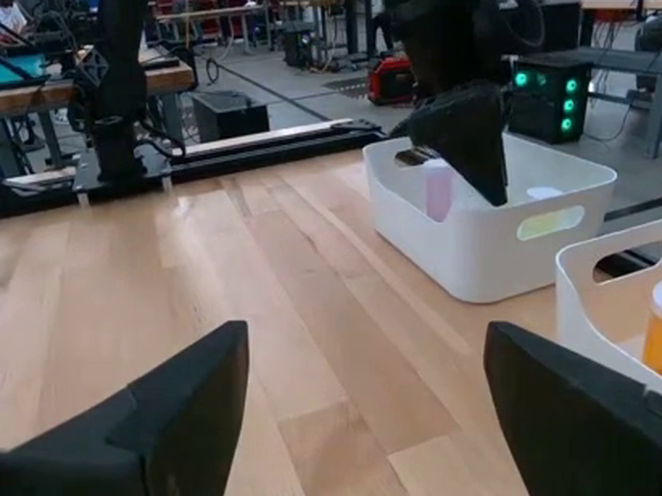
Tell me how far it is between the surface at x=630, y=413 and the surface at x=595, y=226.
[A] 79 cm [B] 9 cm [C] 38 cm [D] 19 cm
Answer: C
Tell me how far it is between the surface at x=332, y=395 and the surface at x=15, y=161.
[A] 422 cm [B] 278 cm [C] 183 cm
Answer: C
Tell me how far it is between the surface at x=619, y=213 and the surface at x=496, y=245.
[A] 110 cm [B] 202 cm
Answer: B
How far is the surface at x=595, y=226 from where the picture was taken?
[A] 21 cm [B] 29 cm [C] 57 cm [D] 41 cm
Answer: D
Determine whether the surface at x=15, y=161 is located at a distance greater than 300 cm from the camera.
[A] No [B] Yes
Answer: A
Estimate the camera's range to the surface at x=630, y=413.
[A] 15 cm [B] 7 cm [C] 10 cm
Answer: B
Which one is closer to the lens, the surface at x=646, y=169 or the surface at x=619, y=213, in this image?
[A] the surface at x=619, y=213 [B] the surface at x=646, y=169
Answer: A
